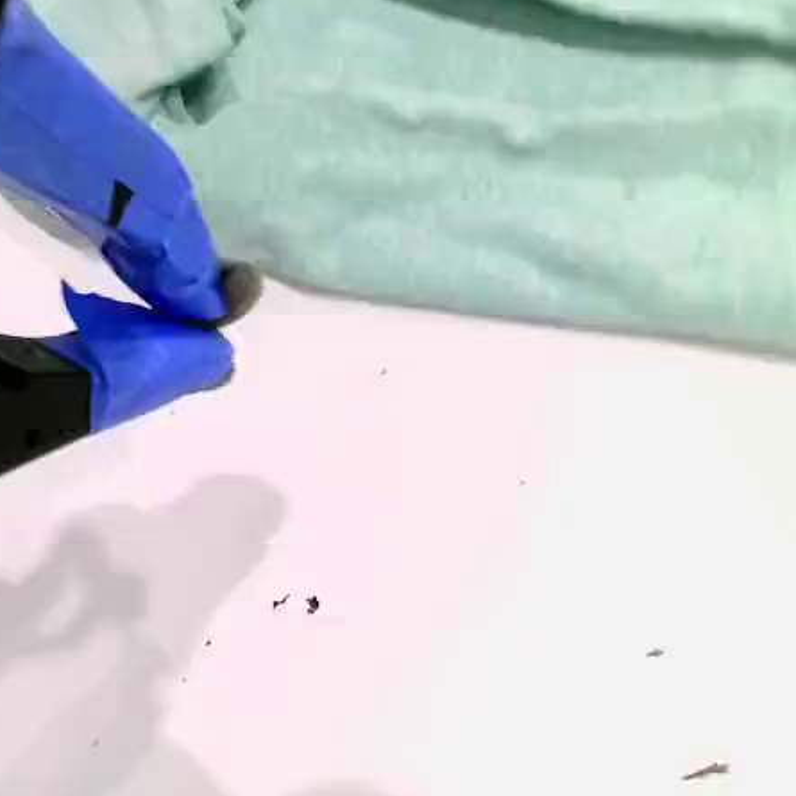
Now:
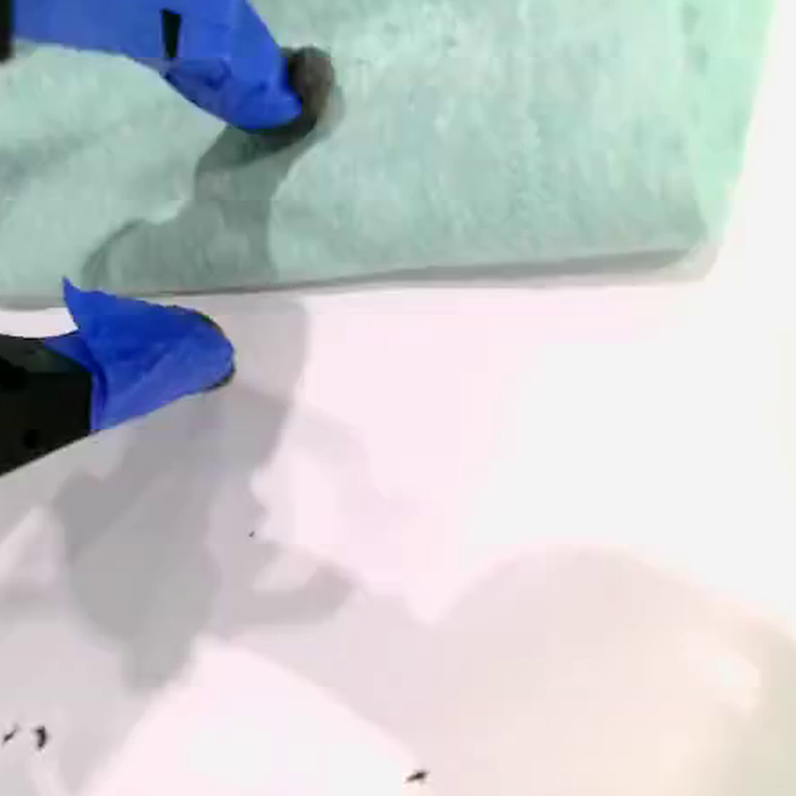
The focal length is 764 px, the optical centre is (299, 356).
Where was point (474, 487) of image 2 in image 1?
[630, 479]
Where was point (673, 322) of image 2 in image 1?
[789, 386]
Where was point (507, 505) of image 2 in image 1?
[655, 495]
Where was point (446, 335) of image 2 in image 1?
[615, 368]
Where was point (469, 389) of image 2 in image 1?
[631, 408]
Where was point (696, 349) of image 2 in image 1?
out of view
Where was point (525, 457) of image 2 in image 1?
[672, 462]
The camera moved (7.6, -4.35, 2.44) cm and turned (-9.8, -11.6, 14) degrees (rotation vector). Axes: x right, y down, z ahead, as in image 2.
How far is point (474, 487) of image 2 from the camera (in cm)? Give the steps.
In image 1: (630, 479)
Lens distortion: too large to triangulate
Depth ~ 12.5 cm
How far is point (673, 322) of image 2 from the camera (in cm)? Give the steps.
In image 1: (789, 386)
Lens distortion: too large to triangulate
Depth ~ 11.6 cm
